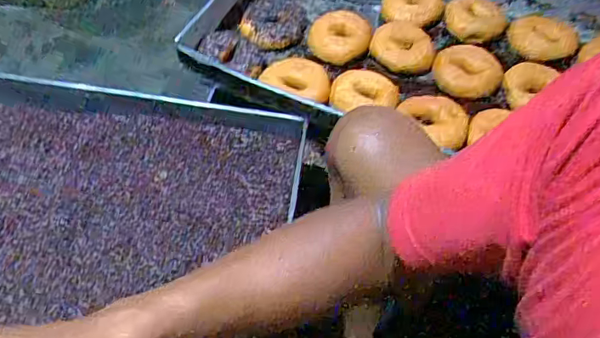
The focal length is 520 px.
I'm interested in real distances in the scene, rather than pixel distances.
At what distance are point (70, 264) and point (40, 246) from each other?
43mm

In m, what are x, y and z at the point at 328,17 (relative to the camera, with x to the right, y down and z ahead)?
(0.047, -0.252, 0.861)

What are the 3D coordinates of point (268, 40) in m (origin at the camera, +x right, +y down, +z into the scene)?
(-0.051, -0.207, 0.836)

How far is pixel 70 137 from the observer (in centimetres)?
66.6

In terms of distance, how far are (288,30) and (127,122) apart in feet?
1.041

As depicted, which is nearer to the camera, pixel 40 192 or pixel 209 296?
pixel 209 296

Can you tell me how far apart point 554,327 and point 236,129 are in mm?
454

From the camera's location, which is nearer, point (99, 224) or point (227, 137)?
point (99, 224)

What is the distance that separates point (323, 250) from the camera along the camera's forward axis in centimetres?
42.2

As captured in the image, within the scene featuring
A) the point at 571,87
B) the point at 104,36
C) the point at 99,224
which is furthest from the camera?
the point at 104,36

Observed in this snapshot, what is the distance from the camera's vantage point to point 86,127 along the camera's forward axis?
2.218 ft

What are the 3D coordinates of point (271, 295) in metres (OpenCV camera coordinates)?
(-0.022, 0.097, 0.399)

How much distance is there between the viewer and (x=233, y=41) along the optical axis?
2.664ft

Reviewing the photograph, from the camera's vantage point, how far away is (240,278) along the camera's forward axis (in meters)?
0.392

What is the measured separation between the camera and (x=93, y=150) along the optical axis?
652 millimetres

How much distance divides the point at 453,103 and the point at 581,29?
1.005ft

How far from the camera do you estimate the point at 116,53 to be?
151.2cm

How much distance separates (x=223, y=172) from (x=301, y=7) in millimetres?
418

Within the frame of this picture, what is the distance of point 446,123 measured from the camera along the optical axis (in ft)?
2.314

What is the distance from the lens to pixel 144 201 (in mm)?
602

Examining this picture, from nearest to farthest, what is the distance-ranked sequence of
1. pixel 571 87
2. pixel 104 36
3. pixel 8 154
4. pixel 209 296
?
pixel 571 87 → pixel 209 296 → pixel 8 154 → pixel 104 36

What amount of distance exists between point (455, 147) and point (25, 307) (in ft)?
1.748
